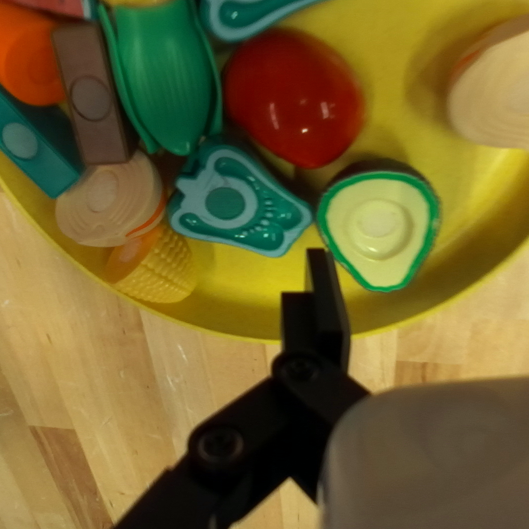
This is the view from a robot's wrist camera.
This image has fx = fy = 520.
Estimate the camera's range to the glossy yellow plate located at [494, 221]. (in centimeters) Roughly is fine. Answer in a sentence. The glossy yellow plate located at [494, 221] lies at roughly 22 centimeters from the camera.
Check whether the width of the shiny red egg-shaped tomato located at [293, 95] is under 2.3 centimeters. no
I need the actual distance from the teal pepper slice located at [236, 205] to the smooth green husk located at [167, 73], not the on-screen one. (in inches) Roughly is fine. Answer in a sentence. As the crow flies, the teal pepper slice located at [236, 205] to the smooth green husk located at [167, 73] is 2 inches.
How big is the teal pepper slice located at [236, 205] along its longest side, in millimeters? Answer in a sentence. Lengthwise, the teal pepper slice located at [236, 205] comes in at around 58 millimeters.
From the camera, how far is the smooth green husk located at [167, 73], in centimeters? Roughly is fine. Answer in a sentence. Relative to the camera, the smooth green husk located at [167, 73] sits at a depth of 19 centimeters.
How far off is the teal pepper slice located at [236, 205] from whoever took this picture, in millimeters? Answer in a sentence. The distance between the lens and the teal pepper slice located at [236, 205] is 218 millimeters.
